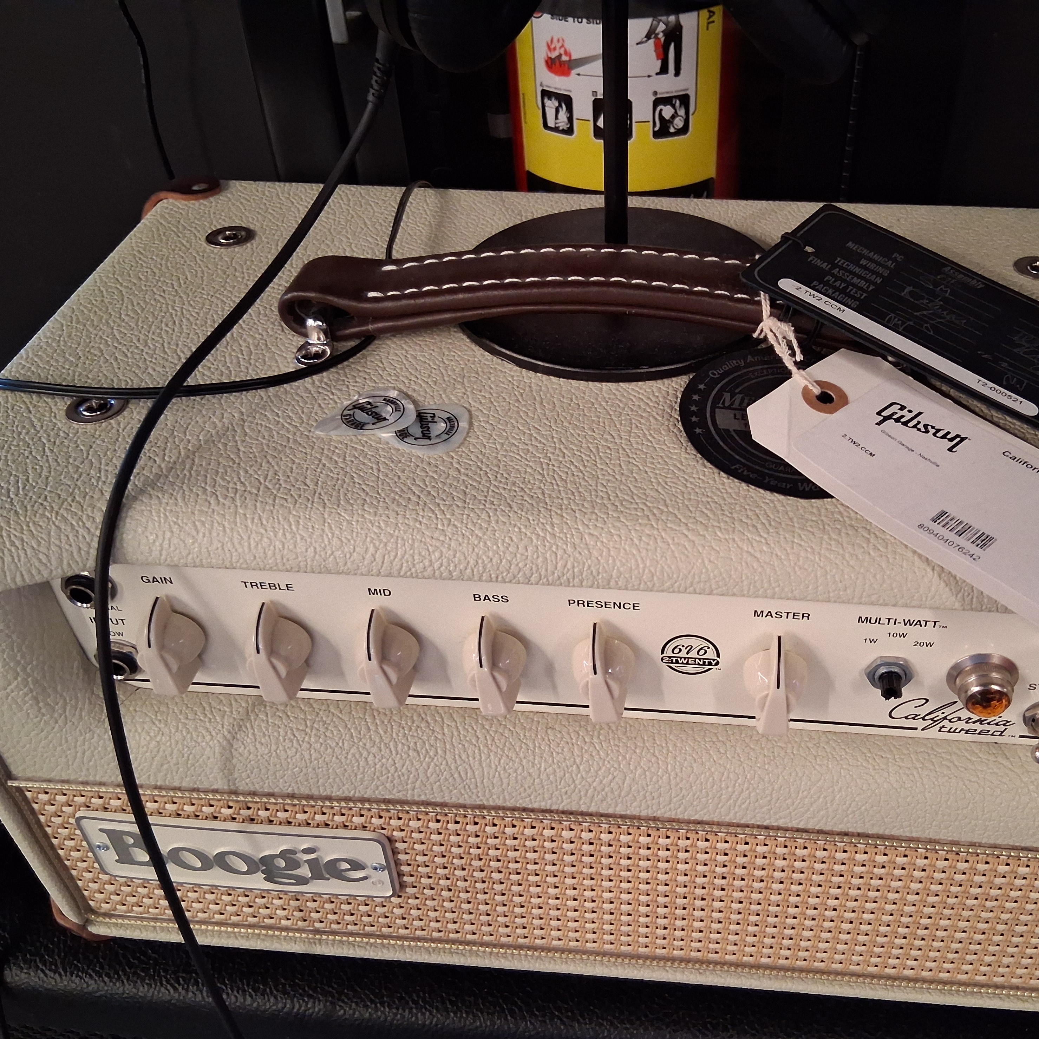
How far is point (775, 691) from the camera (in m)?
0.287
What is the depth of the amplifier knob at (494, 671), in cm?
29.9
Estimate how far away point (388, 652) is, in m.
0.293
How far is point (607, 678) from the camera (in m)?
0.290
